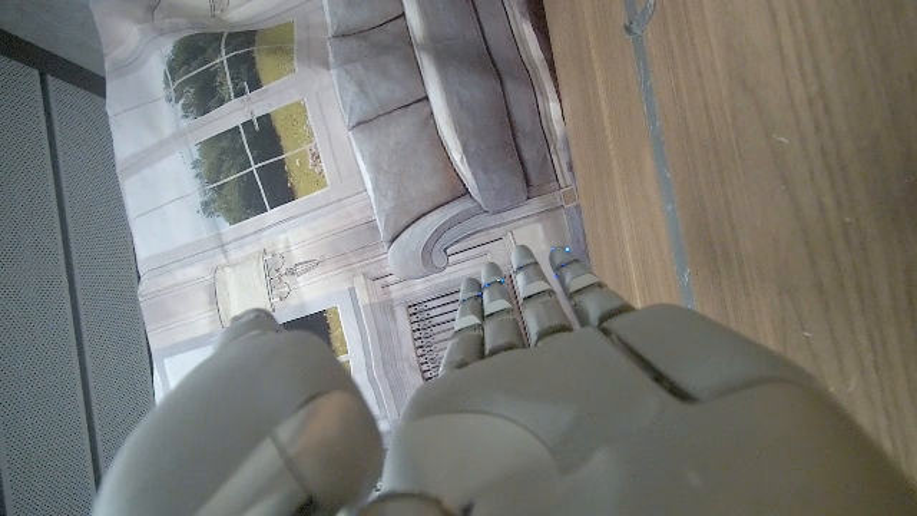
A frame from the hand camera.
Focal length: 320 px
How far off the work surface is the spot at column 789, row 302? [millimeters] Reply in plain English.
Measured up from the work surface, the spot at column 789, row 302 is at 0 mm.

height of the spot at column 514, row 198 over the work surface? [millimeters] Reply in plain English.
Measured up from the work surface, the spot at column 514, row 198 is at 101 mm.

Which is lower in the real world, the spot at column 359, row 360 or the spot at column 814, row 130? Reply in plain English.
The one that's lower is the spot at column 814, row 130.

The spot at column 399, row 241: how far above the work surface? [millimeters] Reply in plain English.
Relative to the work surface, the height of the spot at column 399, row 241 is 304 mm.

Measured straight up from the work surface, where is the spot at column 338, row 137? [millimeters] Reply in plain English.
Measured up from the work surface, the spot at column 338, row 137 is at 379 mm.

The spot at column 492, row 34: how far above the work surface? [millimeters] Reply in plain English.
The spot at column 492, row 34 is 88 mm above the work surface.

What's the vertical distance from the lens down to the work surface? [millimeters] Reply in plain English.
The lens's height over the work surface is 129 mm.

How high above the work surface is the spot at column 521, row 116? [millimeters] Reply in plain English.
Relative to the work surface, the height of the spot at column 521, row 116 is 66 mm.

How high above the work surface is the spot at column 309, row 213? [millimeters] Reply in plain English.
Measured up from the work surface, the spot at column 309, row 213 is at 460 mm.

